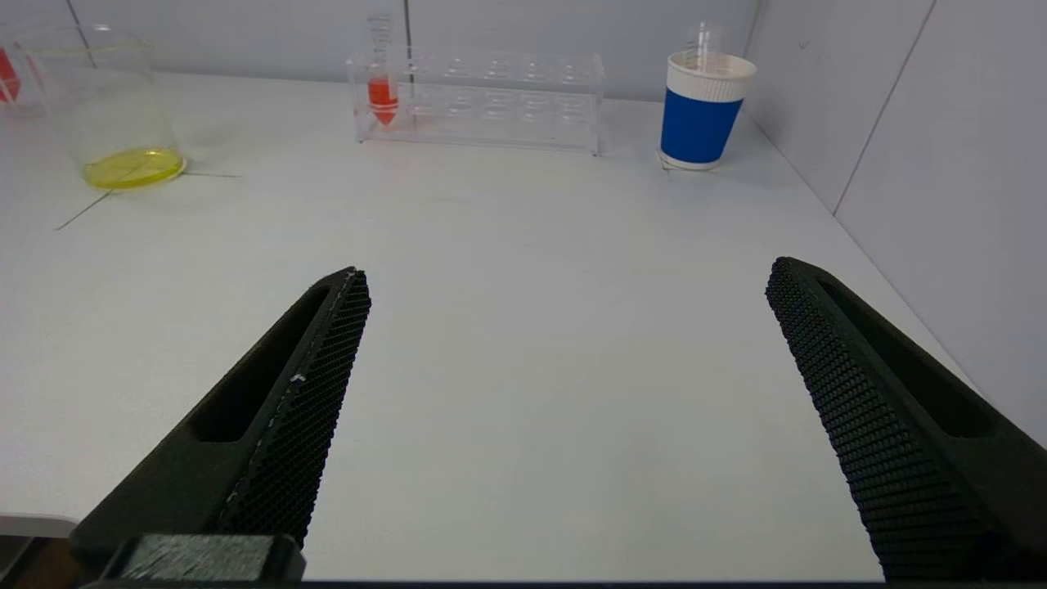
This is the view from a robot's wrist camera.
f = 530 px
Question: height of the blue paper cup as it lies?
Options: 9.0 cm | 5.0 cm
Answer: 9.0 cm

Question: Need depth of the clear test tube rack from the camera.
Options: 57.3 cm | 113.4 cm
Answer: 57.3 cm

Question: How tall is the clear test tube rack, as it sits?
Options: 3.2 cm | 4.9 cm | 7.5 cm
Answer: 4.9 cm

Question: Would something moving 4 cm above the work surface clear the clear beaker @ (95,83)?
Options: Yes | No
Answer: No

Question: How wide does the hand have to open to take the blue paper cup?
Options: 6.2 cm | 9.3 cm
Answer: 6.2 cm

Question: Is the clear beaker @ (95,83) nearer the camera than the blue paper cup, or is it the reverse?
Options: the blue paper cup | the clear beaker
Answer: the clear beaker

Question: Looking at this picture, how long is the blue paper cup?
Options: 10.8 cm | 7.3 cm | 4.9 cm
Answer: 10.8 cm

